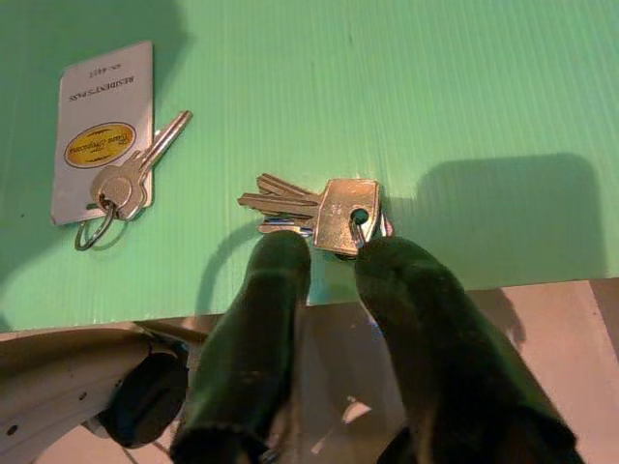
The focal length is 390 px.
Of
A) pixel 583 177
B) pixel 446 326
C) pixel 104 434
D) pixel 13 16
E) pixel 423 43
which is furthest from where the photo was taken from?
pixel 104 434

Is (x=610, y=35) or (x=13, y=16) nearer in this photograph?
(x=610, y=35)

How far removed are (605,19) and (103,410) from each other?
1.333ft

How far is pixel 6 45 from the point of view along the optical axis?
0.645 ft

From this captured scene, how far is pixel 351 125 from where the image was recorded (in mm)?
139

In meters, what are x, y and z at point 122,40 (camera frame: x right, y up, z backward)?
(-0.088, 0.088, -0.180)

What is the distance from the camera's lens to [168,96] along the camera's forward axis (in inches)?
6.46

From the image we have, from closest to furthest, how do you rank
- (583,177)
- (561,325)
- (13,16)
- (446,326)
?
(446,326) < (583,177) < (13,16) < (561,325)

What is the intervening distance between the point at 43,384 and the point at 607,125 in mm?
334

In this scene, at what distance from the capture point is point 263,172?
5.58 inches

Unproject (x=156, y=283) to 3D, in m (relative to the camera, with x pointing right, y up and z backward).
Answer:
(-0.058, -0.021, -0.146)

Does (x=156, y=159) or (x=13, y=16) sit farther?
(x=13, y=16)

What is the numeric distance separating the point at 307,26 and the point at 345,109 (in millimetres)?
41

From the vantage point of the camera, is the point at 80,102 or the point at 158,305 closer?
the point at 158,305

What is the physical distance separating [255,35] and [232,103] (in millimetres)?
31

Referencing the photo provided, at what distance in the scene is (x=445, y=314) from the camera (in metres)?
0.066

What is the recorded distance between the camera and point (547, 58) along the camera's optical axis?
0.412 feet

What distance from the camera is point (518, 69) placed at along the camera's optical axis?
12.8cm

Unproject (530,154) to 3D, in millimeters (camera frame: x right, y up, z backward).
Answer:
(69, 23, -121)

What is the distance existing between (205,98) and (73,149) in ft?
0.213

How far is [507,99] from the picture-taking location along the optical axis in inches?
4.99

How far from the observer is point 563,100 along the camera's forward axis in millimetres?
122

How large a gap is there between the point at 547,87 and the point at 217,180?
118mm
